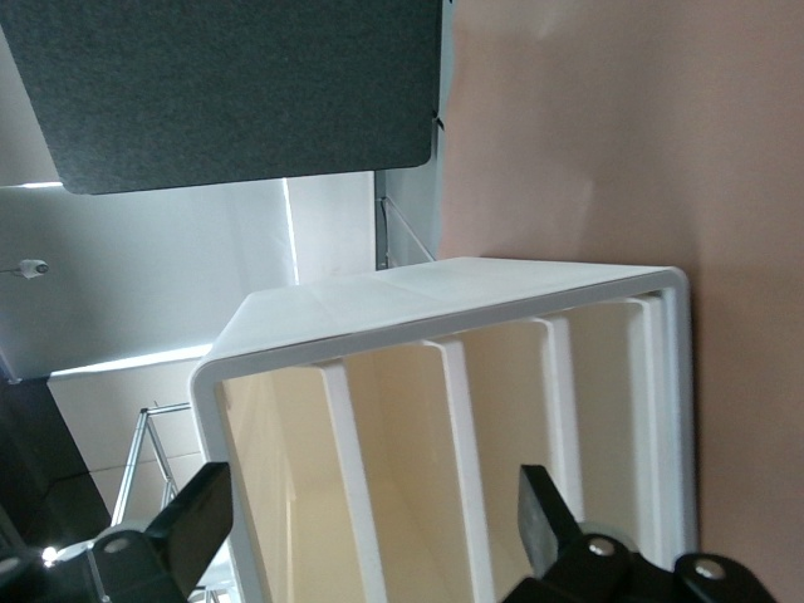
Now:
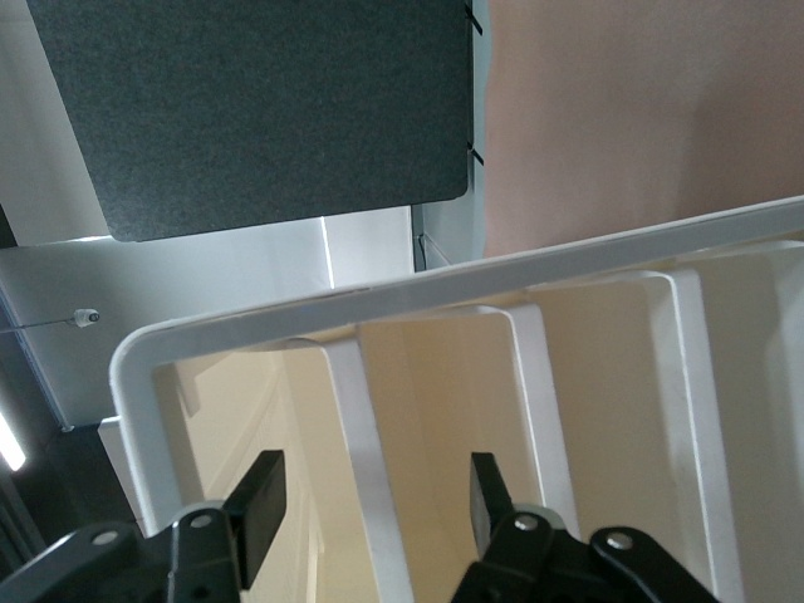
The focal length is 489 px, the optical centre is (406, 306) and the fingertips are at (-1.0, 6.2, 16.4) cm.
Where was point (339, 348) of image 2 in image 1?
[332, 369]
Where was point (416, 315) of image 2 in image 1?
[382, 348]
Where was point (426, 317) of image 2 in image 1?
[388, 349]
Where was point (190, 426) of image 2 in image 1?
[229, 415]
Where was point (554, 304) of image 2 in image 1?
[473, 337]
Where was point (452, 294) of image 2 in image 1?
[406, 336]
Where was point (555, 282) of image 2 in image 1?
[472, 328]
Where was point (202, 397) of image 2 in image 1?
[233, 396]
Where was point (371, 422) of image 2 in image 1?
[350, 415]
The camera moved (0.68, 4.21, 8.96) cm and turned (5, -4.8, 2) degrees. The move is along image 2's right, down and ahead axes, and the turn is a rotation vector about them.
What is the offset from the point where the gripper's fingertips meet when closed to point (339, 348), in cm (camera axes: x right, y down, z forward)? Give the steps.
In image 1: (332, 369)
Lens distortion: small
Without the rotation = (332, 369) rotated by (-5, 4.8, -2) degrees = (376, 414)
Parallax in y = 414 - 348 = 66 px
Pixels from centre = 414 - 306 = 108 px
Depth = (focal length * move down - pixels from centre * move ahead) / parallax = (489 * 4.21 - 108 * 8.96) / 66 = (2058.69 - 967.68) / 66 = 1091.01 / 66 = 16.5 cm
Right of the camera = (x - centre x) * depth / focal length = (339 - 406) * 16.5 / 489 = -2.3 cm
Down from the camera = (y - centre y) * depth / focal length = (348 - 306) * 16.5 / 489 = 1.4 cm
From the fingertips = (right, down, depth) - fingertips = (-2.3, 1.4, 16.5) - (-1.0, 6.2, 16.4) = (-1.3, -4.8, 0.1) cm
Between the fingers? no
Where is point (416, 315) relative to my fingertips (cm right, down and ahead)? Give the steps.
In image 1: (382, 348)
Lens distortion: small
Without the rotation = (382, 348) rotated by (-5, 4.8, -2) degrees = (425, 392)
Parallax in y = 392 - 315 = 77 px
Pixels from centre = 392 - 306 = 86 px
Depth = (focal length * move down - pixels from centre * move ahead) / parallax = (489 * 4.21 - 86 * 8.96) / 77 = (2058.69 - 770.56) / 77 = 1288.13 / 77 = 16.7 cm
Right of the camera = (x - centre x) * depth / focal length = (416 - 406) * 16.7 / 489 = 0.3 cm
Down from the camera = (y - centre y) * depth / focal length = (315 - 306) * 16.7 / 489 = 0.3 cm
From the fingertips = (right, down, depth) - fingertips = (0.3, 0.3, 16.7) - (-1.0, 6.2, 16.4) = (1.3, -5.9, 0.3) cm
Between the fingers? no
